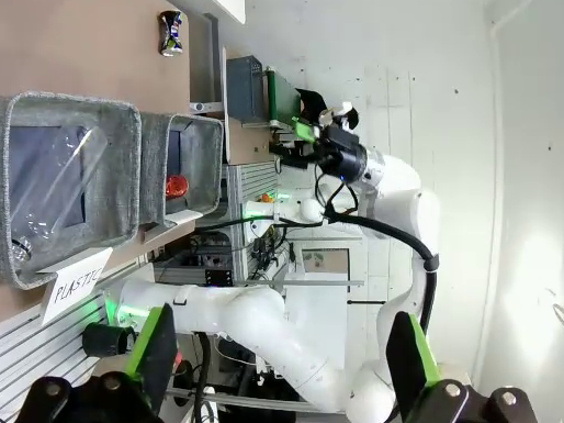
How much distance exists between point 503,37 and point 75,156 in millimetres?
3519

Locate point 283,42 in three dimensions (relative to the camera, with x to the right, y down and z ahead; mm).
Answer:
(31, -1618, 3590)

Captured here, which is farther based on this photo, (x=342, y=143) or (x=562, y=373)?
(x=562, y=373)

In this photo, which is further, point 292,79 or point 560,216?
point 292,79

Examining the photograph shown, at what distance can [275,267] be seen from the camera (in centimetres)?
261.2

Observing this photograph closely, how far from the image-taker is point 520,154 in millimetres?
2871

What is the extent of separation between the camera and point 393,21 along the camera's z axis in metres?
3.291

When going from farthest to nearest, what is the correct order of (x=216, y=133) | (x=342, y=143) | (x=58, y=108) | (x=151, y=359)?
(x=216, y=133) → (x=342, y=143) → (x=58, y=108) → (x=151, y=359)

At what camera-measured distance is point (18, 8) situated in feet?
1.394

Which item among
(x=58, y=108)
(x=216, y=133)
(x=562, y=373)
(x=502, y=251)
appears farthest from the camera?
(x=502, y=251)

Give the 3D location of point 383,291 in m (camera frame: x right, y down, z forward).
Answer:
(1.004, 0.780, 3.785)

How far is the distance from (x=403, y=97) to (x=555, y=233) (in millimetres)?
1797

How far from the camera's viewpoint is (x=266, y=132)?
2.502 metres

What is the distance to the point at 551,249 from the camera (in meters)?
2.415

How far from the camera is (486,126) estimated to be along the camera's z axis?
3.272 metres

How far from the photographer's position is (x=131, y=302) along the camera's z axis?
0.899 metres

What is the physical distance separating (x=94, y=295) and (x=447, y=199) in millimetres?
3323

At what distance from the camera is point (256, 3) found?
345.3cm

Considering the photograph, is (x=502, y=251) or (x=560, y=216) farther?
(x=502, y=251)

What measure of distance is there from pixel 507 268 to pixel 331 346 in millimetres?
2205

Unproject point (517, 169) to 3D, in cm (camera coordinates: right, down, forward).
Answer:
(198.9, -35.9, 295.1)

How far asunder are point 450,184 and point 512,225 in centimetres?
70.2

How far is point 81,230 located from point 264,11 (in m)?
3.573
